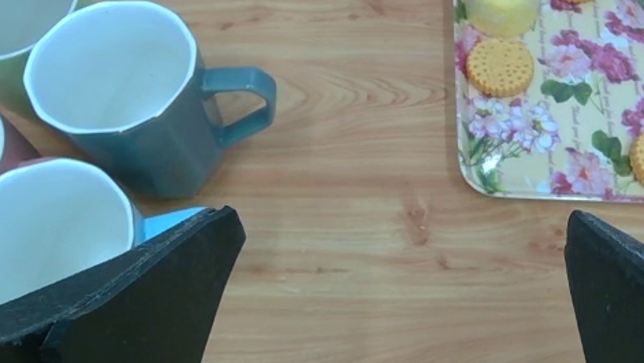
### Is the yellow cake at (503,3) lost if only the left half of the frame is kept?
yes

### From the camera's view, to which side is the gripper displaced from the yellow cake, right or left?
left

